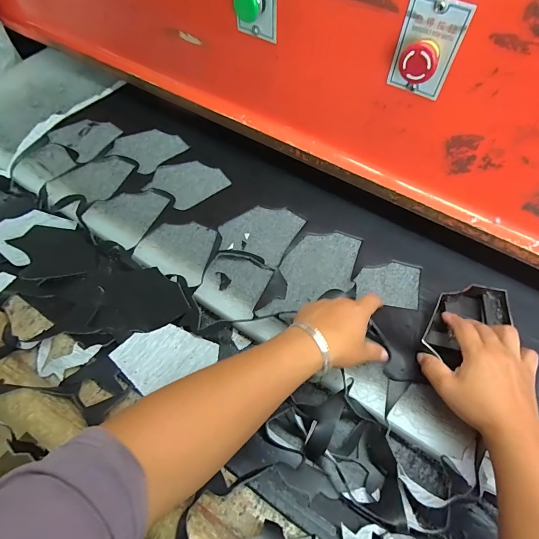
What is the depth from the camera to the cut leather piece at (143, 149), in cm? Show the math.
Edges: (107, 154), (189, 146)
Actual span parallel to the image plane: about 14.8 cm
Apparent span = sqrt((189 - 107)^2 + (154 - 146)^2) = 82 px
Focal length: about 330 px
Distance from the camera = focal length * actual span / apparent span = 330 * 14.8 / 82 = 59.6 cm
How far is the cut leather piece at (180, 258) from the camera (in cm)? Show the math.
Edges: (143, 238), (208, 263)
Actual span parallel to the image plane: about 10.7 cm
Apparent span = sqrt((208 - 143)^2 + (263 - 238)^2) = 70 px
Distance from the camera = focal length * actual span / apparent span = 330 * 10.7 / 70 = 50.4 cm
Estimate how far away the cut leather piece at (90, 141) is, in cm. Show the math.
Edges: (49, 133), (122, 133)
Actual span parallel to the image plane: about 13.6 cm
Apparent span = 122 - 49 = 73 px
Distance from the camera = focal length * actual span / apparent span = 330 * 13.6 / 73 = 61.5 cm
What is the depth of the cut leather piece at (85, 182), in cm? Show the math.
Edges: (47, 188), (134, 167)
Actual span parallel to the image plane: about 15.4 cm
Apparent span = sqrt((134 - 47)^2 + (188 - 167)^2) = 89 px
Distance from the camera = focal length * actual span / apparent span = 330 * 15.4 / 89 = 57.1 cm
